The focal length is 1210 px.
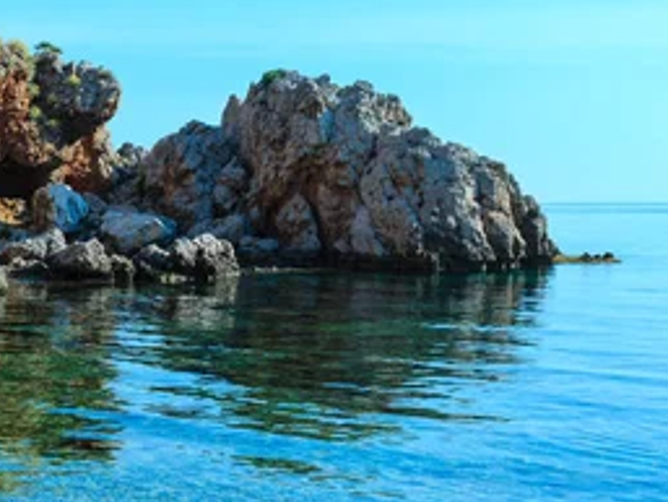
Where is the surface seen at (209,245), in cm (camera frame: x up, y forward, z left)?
(27, 5828, 601)

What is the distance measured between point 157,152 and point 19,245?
59.3 ft

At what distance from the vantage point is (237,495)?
16130 mm

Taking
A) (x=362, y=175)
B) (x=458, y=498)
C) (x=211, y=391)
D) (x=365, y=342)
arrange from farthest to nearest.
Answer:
(x=362, y=175)
(x=365, y=342)
(x=211, y=391)
(x=458, y=498)

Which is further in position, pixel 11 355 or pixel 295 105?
pixel 295 105

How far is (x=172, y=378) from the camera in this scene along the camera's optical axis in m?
26.9

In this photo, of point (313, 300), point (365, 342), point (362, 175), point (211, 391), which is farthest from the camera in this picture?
point (362, 175)

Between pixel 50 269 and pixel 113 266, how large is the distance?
2879 mm

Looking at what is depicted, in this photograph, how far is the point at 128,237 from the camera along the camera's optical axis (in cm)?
6449

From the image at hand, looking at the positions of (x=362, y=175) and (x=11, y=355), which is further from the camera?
(x=362, y=175)

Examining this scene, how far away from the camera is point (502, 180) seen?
239 ft

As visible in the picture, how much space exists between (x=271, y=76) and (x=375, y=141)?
8.71m

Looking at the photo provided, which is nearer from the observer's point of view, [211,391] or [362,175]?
[211,391]

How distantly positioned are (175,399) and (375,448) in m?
5.68

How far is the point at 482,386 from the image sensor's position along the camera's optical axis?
91.0 ft

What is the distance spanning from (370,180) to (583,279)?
1263cm

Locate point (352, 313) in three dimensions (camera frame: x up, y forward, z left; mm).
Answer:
(-2225, 43521, -620)

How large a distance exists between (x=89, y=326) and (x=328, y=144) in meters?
34.2

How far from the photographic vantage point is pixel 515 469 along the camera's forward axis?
19.0m

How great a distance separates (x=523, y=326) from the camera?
41901 millimetres

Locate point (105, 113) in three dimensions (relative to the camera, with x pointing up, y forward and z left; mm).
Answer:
(8424, 73134, 13885)

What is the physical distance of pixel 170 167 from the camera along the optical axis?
247ft

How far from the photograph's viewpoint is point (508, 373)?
99.3 feet
